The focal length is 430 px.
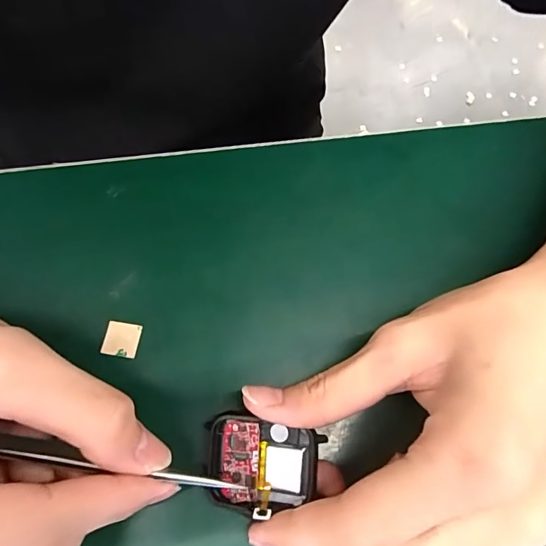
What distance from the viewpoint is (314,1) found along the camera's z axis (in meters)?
0.295

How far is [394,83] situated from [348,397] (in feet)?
4.145

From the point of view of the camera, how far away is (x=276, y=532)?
0.507ft

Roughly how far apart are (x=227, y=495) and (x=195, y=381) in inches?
1.96

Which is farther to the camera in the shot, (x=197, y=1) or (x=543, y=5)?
(x=197, y=1)

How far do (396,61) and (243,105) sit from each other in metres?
1.059

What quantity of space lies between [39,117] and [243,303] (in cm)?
30.0

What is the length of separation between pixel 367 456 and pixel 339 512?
0.069 metres

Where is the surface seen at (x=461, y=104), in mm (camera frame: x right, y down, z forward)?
(546, -489, 1245)

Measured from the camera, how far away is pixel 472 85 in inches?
49.61

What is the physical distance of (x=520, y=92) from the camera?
1.264 m

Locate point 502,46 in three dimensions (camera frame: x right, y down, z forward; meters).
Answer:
(0.713, -0.704, 1.336)

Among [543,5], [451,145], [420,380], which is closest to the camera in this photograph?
[420,380]

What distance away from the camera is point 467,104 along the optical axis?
1.245 metres

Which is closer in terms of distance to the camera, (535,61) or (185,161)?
(185,161)

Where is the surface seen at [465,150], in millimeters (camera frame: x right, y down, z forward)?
(112, -71, 250)

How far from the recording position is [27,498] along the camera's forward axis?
0.122 meters

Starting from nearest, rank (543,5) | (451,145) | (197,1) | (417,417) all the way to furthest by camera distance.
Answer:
(417,417), (451,145), (543,5), (197,1)

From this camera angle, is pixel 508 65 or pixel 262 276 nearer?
pixel 262 276

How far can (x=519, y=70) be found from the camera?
1.307m

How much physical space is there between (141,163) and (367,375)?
0.161 m

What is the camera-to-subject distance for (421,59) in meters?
1.271

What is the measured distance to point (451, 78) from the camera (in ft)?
4.102
